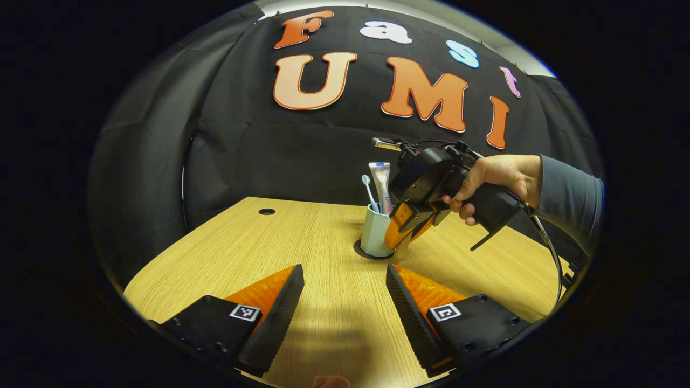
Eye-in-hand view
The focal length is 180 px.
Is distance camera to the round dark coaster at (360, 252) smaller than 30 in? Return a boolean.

True

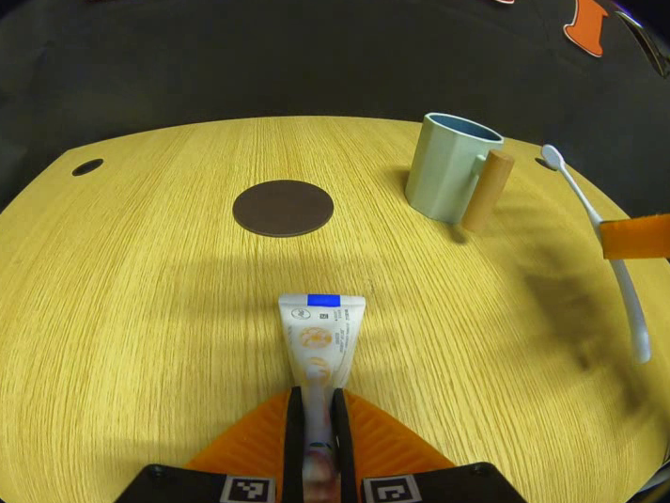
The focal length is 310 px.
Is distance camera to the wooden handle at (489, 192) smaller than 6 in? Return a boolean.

False

